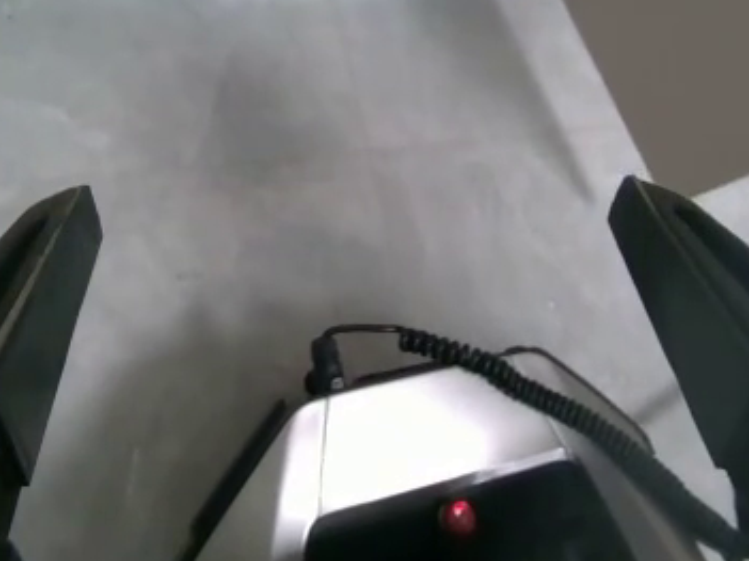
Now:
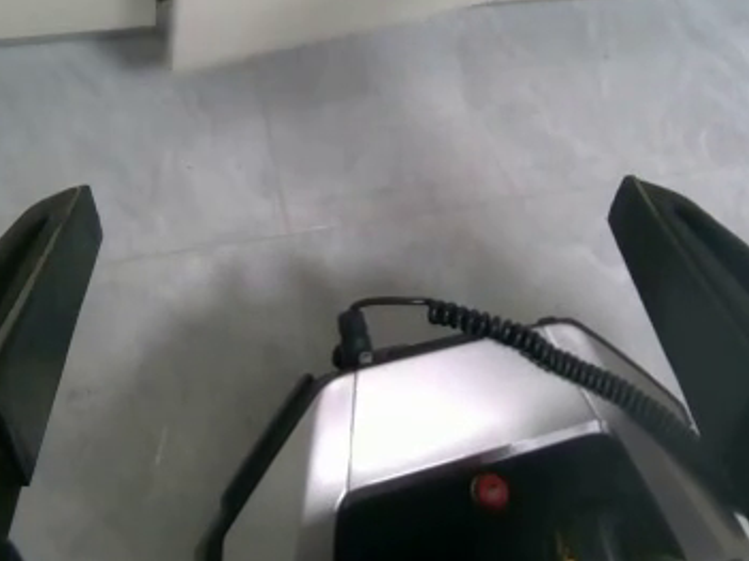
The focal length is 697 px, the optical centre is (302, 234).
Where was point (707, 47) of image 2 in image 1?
hidden
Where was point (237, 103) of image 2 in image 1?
[321, 33]
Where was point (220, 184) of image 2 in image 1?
[307, 102]
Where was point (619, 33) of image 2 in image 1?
out of view
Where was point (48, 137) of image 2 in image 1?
[156, 52]
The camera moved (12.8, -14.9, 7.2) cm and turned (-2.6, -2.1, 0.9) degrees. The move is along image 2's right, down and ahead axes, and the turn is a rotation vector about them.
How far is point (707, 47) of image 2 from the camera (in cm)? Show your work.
In image 1: hidden, so can't triangulate
Depth by eye ≈ 98.6 cm
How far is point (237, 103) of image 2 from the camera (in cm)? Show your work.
In image 1: (321, 33)
Lens distortion: small
Corrected for the turn = (321, 33) rotated by (2.6, 2.1, -0.9) degrees = (344, -3)
Parallax in x = 344 - 237 = 107 px
Pixels from centre = 344 - 302 = 42 px
Depth = (focal length · move right - pixels from centre · move ahead) / parallax = (697 · 12.8 - 42 · 7.2) / 107 = (8921.6 - 302.4) / 107 = 8619.2 / 107 = 80.6 cm
